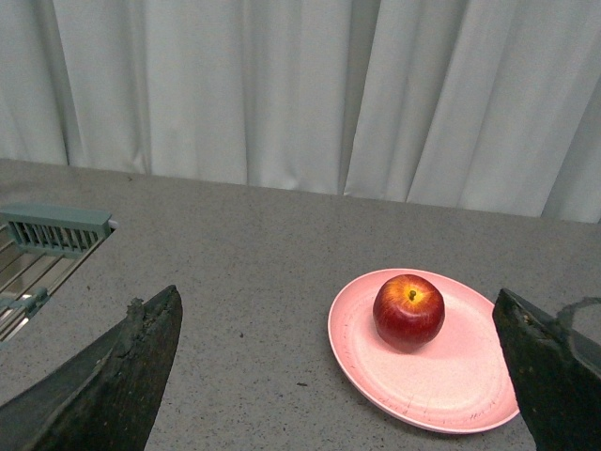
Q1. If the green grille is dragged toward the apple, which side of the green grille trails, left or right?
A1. Left.

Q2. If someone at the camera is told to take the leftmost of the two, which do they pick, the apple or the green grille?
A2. The green grille.

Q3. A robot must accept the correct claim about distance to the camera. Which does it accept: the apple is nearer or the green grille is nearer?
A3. The apple is nearer.

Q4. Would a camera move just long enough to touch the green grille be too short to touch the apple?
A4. No.

